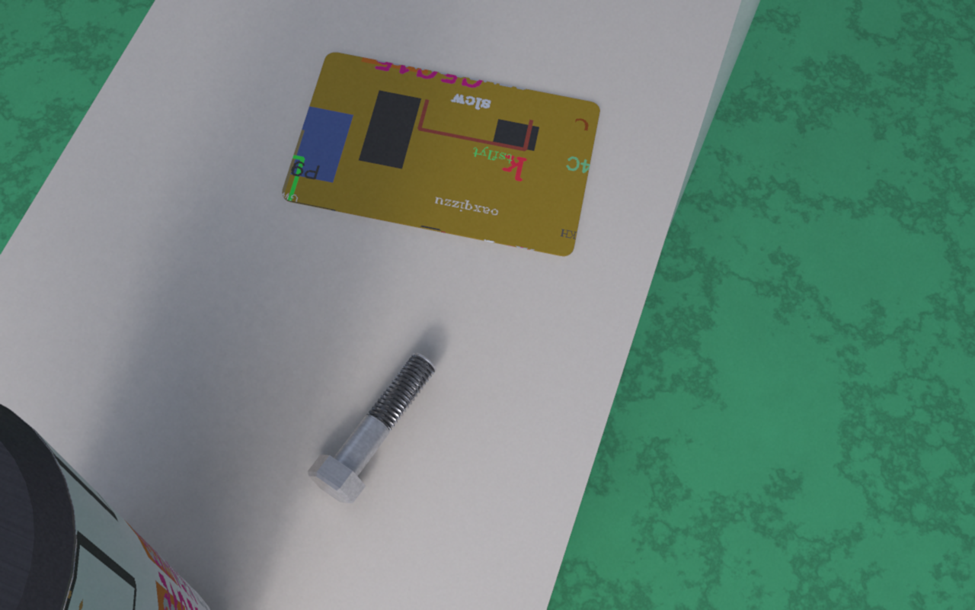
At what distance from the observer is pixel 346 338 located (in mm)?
308

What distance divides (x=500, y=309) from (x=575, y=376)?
1.11 inches

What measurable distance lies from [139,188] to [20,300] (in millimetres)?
45

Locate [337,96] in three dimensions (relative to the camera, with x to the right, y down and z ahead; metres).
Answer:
(-0.045, -0.063, 0.340)

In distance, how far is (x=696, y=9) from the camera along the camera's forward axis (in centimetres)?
36.2

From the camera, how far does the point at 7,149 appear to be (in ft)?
3.353

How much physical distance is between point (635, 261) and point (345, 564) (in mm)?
117

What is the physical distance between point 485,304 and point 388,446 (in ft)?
0.160

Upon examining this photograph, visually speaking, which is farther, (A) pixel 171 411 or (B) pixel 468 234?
(B) pixel 468 234

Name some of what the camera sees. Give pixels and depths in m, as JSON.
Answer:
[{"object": "bolt", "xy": [370, 433], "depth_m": 0.287}]

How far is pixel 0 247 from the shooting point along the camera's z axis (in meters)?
0.981

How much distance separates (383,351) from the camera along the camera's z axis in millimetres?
307

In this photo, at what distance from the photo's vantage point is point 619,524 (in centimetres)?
90.3

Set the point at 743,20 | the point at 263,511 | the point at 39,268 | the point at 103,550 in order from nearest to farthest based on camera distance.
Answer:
the point at 103,550 < the point at 263,511 < the point at 39,268 < the point at 743,20

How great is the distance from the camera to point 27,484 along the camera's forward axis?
0.500ft

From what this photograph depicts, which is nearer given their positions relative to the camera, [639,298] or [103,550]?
[103,550]

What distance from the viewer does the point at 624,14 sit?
0.359m

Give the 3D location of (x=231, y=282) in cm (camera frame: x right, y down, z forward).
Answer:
(-7.1, -0.6, 31.4)
